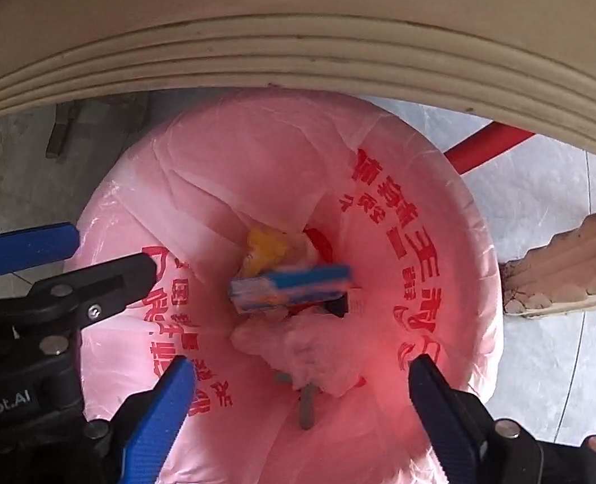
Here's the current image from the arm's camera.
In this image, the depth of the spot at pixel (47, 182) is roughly 59.6 centimetres.
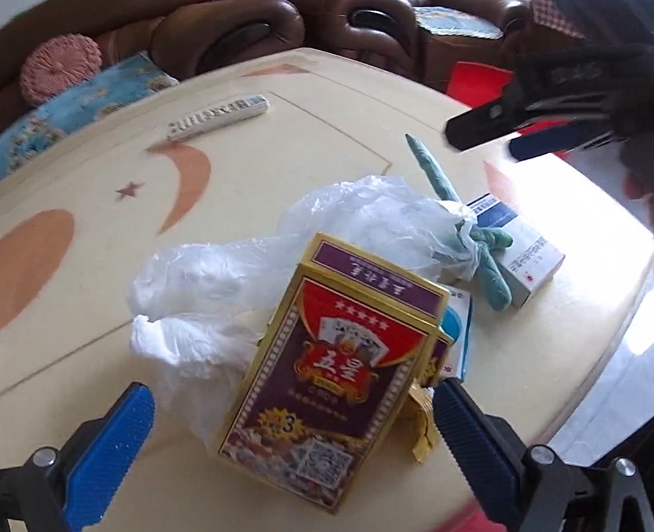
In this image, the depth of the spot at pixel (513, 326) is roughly 20.9 centimetres.
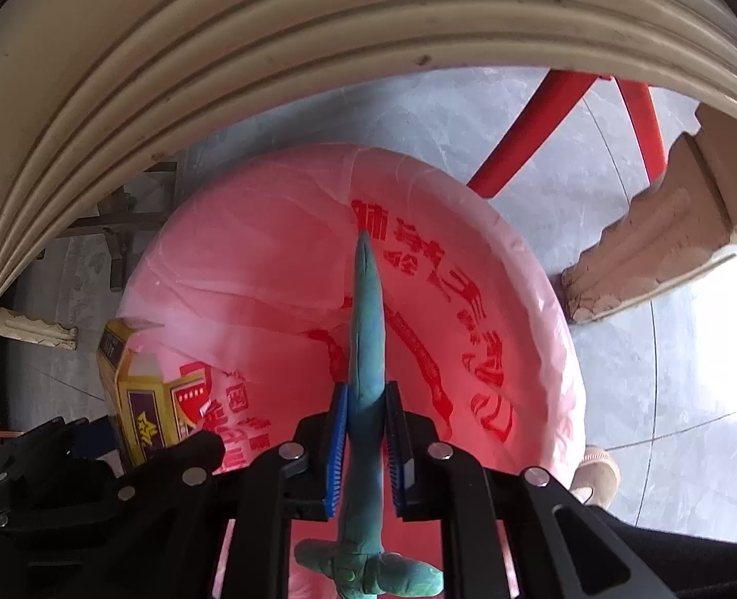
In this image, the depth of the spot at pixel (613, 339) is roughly 31.1 centimetres.
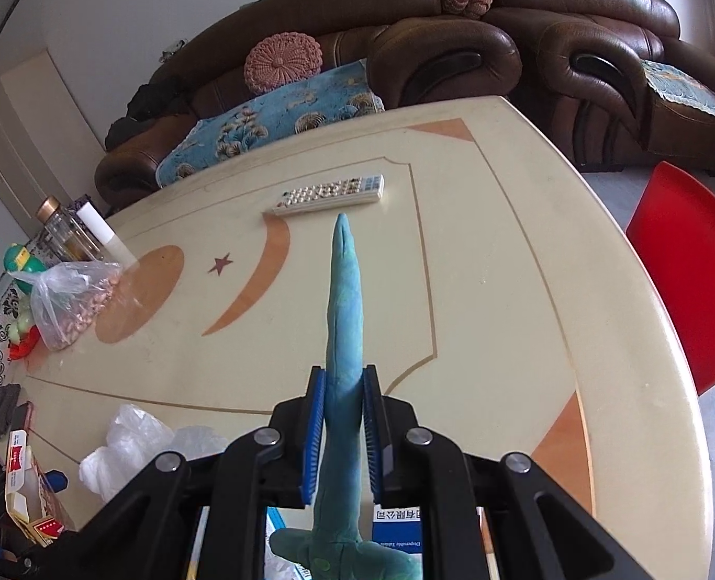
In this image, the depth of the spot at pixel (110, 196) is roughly 123.6 centimetres.
